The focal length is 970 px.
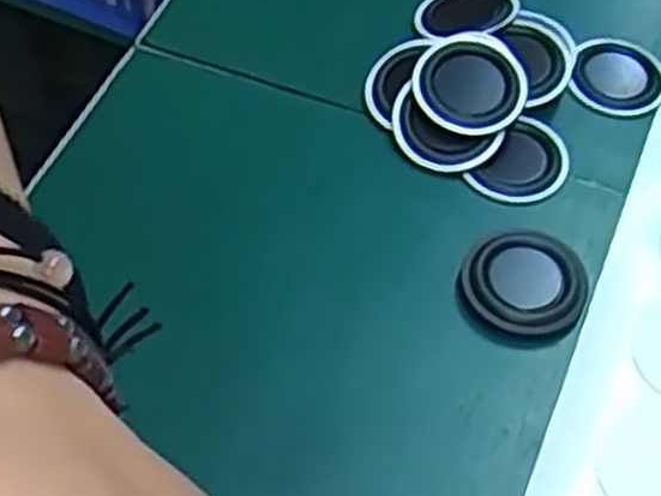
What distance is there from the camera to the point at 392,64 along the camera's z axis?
1.137 ft

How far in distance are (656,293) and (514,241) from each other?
0.047 m

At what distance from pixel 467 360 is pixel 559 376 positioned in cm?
2.8

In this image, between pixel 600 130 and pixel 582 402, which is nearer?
pixel 582 402

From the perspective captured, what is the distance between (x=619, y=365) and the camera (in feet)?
0.911

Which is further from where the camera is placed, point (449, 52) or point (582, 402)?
point (449, 52)

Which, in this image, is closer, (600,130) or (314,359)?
(314,359)

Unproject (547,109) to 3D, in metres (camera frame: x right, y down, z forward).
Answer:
(0.077, -0.049, 0.338)

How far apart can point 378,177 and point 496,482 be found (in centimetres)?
11.5

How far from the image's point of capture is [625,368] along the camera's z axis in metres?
0.277

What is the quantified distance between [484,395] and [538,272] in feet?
0.143

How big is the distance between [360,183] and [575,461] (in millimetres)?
122

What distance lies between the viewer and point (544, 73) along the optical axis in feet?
1.112

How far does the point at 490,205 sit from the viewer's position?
320 mm

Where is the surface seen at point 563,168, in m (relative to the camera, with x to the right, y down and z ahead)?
(0.079, -0.027, 0.325)

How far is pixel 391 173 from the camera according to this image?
33.0 cm

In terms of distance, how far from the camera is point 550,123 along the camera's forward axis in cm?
33.8

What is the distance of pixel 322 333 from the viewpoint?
305mm

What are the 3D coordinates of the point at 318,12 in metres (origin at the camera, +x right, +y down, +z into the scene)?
(-0.008, -0.179, 0.750)

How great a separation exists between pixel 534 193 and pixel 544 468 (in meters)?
0.100

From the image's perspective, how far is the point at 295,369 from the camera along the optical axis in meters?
0.300
